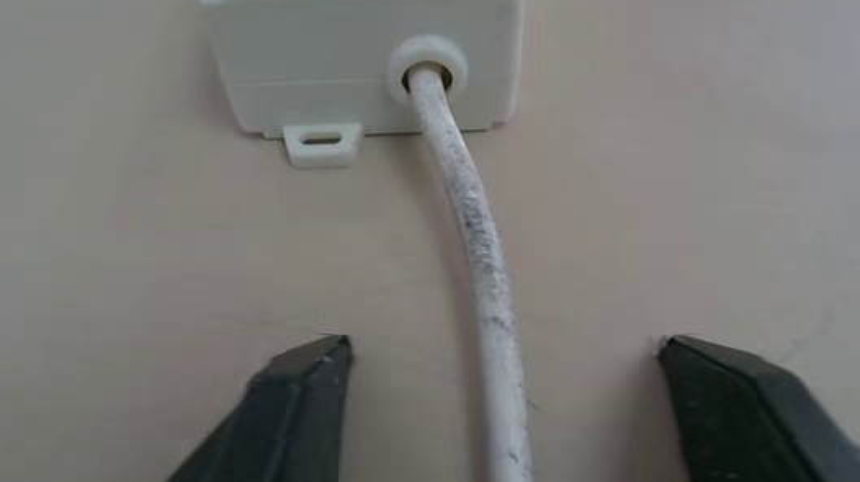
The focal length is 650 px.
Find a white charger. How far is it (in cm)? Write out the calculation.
Pixel: (321, 5)
Opposite edges: (213, 41), (520, 41)
Apparent span = 520 - 213 = 307 px
Physical span ≈ 5.3 cm
Distance from the camera = focal length * physical span / apparent span = 650 * 5.3 / 307 = 11.2 cm
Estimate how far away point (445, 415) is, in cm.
9.5
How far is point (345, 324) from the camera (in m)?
0.10
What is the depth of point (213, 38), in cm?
11.1
